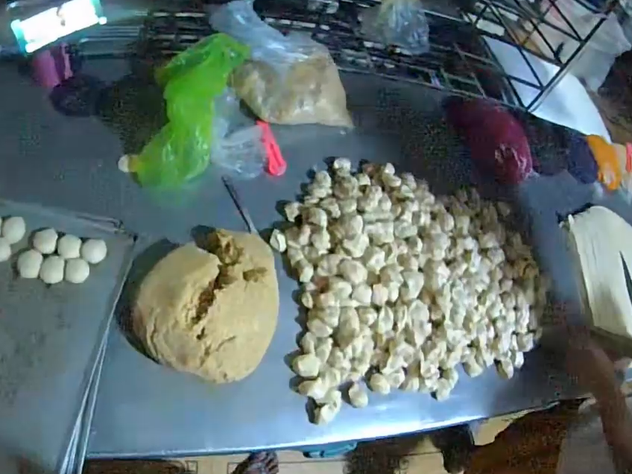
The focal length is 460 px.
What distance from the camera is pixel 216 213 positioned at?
0.790 meters

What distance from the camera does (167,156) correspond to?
73.2cm

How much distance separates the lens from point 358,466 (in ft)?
4.701

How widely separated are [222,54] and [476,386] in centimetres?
78.2

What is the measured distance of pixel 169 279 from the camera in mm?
647

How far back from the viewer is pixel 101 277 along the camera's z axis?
0.623 m

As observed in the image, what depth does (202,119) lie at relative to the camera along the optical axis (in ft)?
2.444

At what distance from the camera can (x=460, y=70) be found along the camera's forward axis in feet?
4.244

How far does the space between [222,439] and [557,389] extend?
703 mm

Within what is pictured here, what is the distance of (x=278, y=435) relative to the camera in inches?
25.93

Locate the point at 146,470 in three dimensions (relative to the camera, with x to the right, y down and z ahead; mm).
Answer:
(-480, 703, 1177)

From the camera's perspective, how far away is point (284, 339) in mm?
728

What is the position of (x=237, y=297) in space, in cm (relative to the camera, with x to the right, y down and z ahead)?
(-11.4, 8.9, 65.8)

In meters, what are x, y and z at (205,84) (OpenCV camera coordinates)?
(-0.176, -0.268, 0.753)

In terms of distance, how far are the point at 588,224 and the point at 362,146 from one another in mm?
687
